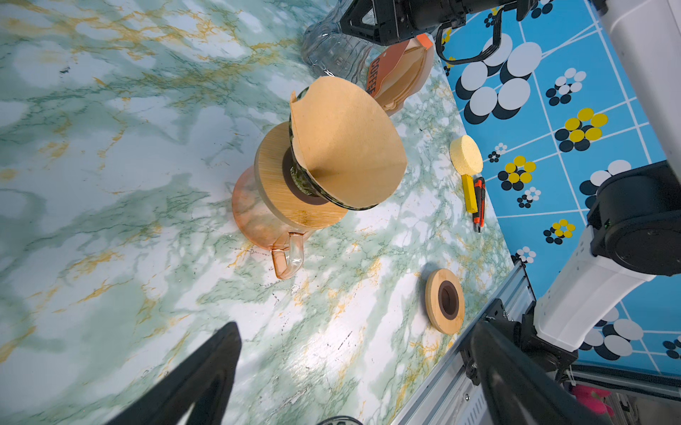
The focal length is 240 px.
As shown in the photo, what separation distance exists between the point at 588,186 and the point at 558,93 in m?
0.229

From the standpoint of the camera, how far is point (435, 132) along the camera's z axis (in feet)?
1.966

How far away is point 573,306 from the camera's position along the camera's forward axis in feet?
0.994

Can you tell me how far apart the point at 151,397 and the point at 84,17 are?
0.341 metres

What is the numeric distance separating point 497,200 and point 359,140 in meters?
0.684

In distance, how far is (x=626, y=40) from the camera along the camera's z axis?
0.176 metres

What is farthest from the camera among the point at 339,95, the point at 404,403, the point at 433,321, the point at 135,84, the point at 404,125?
the point at 404,125

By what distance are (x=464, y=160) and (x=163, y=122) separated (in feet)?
1.911

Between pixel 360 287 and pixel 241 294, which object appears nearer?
pixel 241 294

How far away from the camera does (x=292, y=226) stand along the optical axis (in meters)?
0.207

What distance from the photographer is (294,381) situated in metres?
0.259

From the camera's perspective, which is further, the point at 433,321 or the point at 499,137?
the point at 499,137

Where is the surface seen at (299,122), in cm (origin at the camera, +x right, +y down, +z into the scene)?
(-3.9, -4.9, 16.6)

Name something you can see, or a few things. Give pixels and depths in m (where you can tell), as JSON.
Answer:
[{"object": "orange glass carafe", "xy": [258, 216]}, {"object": "dark dripper", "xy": [353, 206], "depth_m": 0.163}, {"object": "brown paper coffee filter", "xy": [346, 147], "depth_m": 0.218}]

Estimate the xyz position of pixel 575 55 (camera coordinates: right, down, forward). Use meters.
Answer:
(0.525, -0.315, 0.566)

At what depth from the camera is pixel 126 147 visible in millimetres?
223

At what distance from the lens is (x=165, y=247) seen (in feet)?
0.728

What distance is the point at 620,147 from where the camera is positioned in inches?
21.13
